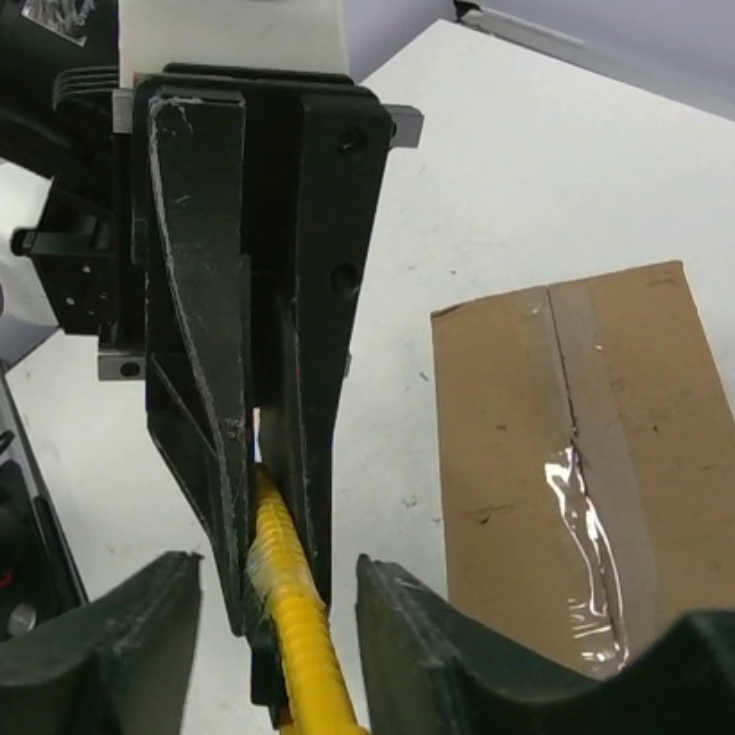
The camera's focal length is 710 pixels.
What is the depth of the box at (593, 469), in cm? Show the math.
Actual size ≈ 15.7 cm
Opposite edges: (444, 520), (732, 423)
Size in the image = √((732 - 444)² + (520 - 423)²) = 304 px
Distance from the camera = focal length · actual size / size in the image = 710 · 15.7 / 304 = 36.7 cm
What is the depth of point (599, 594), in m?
0.345
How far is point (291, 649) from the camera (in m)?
0.108
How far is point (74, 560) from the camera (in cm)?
63.9
